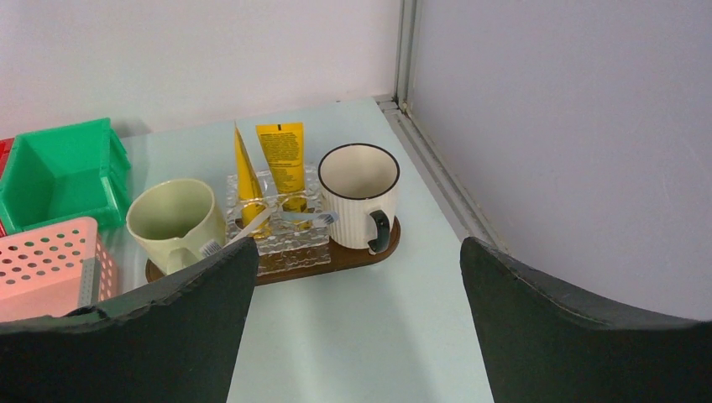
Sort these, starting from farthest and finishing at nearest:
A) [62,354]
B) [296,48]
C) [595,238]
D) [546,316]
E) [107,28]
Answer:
[296,48] > [107,28] > [595,238] > [546,316] > [62,354]

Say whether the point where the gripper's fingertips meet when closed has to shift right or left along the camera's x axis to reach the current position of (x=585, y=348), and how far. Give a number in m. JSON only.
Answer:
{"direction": "right", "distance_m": 0.043}

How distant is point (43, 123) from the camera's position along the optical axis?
61.2cm

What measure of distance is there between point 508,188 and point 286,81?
1.473 feet

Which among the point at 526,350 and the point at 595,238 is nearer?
the point at 526,350

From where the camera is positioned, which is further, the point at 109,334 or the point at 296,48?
the point at 296,48

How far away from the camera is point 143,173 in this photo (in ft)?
1.874

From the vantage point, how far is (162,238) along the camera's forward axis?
40.1cm

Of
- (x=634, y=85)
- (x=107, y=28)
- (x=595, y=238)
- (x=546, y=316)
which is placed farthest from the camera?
(x=107, y=28)

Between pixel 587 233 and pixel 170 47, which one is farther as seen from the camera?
pixel 170 47

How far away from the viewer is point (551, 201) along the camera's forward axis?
1.386ft

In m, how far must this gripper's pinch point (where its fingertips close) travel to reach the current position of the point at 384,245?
0.234

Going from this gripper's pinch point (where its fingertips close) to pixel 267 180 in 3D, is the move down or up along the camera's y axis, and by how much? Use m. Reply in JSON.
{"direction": "up", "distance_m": 0.042}

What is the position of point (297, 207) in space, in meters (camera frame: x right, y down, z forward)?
(-0.067, 0.005, 0.397)

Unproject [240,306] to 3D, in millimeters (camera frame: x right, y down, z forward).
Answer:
(-42, 37, 128)

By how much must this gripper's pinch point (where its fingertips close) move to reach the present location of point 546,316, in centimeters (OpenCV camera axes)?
(4.3, 0.9, -6.8)

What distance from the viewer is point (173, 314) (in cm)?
8.3

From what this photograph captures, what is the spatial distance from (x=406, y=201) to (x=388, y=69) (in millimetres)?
346

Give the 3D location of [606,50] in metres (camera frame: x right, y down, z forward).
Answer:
(0.221, -0.136, 0.319)

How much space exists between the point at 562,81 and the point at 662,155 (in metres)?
0.124

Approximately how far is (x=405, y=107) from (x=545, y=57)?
1.217 feet

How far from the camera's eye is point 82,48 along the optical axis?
55.3 cm

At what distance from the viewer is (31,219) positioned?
0.467m

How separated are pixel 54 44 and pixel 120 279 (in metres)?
0.387

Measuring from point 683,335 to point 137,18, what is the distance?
27.43 inches

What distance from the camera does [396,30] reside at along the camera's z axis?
0.685 meters

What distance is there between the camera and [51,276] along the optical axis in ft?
1.402
